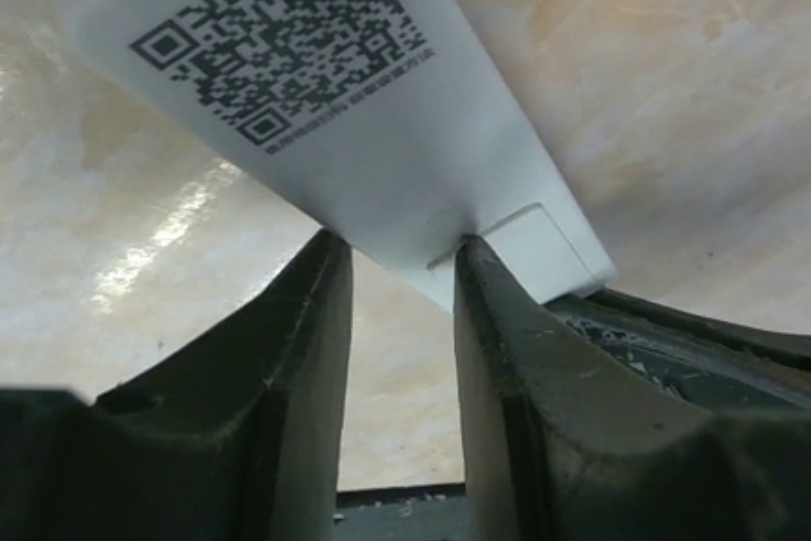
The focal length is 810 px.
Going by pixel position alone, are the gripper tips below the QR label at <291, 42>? Yes.
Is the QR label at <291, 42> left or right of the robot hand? Left, I think.
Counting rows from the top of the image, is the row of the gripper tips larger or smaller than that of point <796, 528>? The row number is smaller for the gripper tips.
